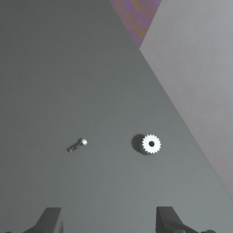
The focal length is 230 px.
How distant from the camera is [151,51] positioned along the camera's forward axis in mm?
993

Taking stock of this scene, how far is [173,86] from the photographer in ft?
3.152

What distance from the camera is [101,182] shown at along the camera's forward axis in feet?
1.097

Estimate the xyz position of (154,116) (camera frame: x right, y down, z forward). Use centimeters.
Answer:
(6.3, 0.1, 38.6)

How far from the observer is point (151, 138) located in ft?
1.148

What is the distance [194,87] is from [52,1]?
1.941ft

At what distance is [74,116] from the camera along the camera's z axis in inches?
14.16

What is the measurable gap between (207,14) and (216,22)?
4.0 centimetres

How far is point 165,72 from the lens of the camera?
0.967 metres

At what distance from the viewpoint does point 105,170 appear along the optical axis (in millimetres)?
341

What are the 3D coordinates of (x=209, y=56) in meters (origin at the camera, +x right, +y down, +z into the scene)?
(0.287, -0.187, 0.728)

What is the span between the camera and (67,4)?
429 mm

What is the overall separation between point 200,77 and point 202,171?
50.4 centimetres

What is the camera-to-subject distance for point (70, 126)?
0.353m

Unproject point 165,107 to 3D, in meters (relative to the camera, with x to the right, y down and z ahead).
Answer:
(0.082, -0.016, 0.395)
